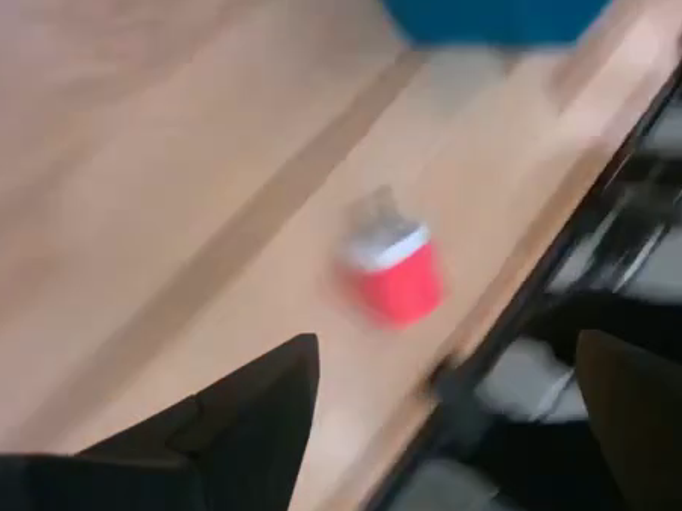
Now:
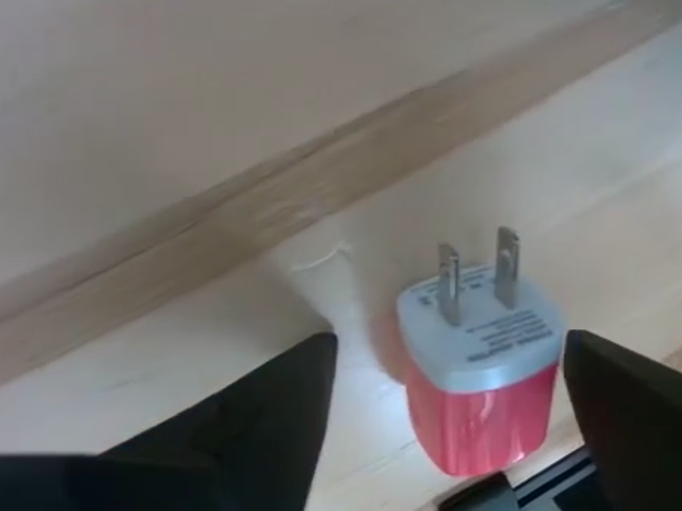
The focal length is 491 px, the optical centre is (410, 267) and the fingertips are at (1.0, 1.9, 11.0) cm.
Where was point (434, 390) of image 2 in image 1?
[371, 274]
